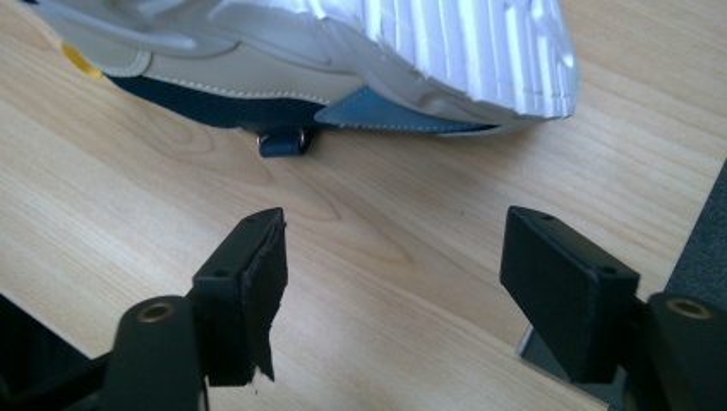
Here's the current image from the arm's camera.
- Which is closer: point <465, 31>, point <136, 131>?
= point <465, 31>
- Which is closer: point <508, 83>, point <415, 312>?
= point <508, 83>
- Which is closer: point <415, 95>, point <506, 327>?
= point <415, 95>
